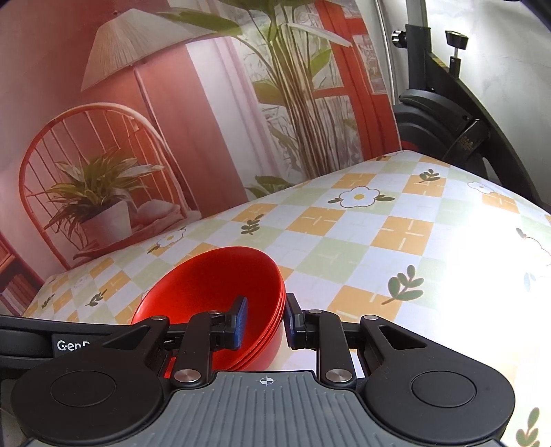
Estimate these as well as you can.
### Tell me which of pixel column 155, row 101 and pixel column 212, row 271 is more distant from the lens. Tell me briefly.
Pixel column 155, row 101 is the farther one.

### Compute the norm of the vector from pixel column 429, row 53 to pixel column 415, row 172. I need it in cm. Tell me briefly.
Approximately 37.9cm.

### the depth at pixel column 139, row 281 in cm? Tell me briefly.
The camera is 34.2cm from pixel column 139, row 281.

